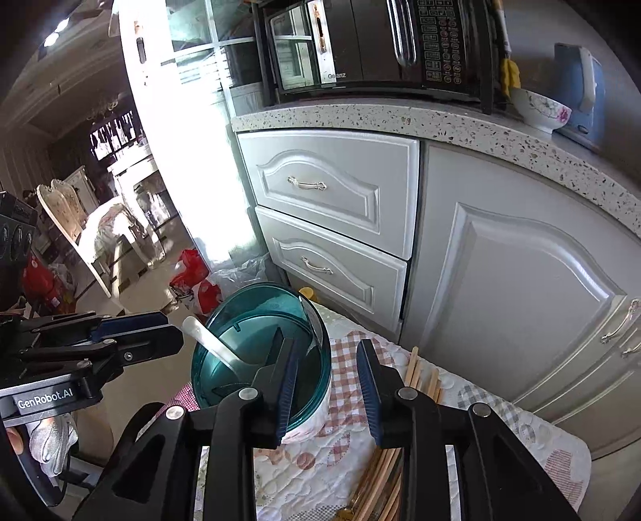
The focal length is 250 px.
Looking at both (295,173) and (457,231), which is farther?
(295,173)

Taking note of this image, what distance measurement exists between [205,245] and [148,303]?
980mm

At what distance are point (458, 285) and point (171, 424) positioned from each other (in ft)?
1.471

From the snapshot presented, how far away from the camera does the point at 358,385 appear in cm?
27.7

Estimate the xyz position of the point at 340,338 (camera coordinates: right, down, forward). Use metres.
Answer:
(0.023, 0.072, 0.322)

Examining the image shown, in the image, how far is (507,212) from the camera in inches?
9.97

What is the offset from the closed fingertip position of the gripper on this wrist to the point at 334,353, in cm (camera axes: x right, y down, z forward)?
(1.4, 5.2, 18.0)

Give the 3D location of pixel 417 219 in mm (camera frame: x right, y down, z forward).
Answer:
(156, -108, 378)

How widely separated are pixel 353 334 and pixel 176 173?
546mm

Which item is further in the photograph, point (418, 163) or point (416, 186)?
point (416, 186)

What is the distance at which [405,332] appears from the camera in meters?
0.602

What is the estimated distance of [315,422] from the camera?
182mm

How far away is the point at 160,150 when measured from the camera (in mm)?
421

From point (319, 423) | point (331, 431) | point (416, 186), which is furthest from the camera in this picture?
point (416, 186)

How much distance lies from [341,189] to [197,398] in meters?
0.389

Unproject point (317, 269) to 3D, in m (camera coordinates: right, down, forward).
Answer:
(-0.013, -0.037, 0.604)

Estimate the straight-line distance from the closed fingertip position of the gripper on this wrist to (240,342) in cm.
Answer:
13.0

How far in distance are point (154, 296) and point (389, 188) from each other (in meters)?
1.492

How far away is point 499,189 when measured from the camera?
0.798 feet

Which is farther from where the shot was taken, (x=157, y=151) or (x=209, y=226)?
(x=209, y=226)

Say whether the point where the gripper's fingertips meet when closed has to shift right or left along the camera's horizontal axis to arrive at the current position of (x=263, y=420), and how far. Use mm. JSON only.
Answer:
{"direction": "left", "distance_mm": 21}

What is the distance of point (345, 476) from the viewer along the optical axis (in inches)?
7.98

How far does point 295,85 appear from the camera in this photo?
1.437 feet

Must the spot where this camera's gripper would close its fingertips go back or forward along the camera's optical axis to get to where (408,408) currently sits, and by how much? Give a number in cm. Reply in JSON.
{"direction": "back", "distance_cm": 5.8}

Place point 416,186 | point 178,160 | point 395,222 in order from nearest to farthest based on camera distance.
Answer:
point 416,186
point 395,222
point 178,160

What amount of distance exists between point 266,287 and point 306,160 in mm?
330

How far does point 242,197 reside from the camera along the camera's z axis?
68.9cm
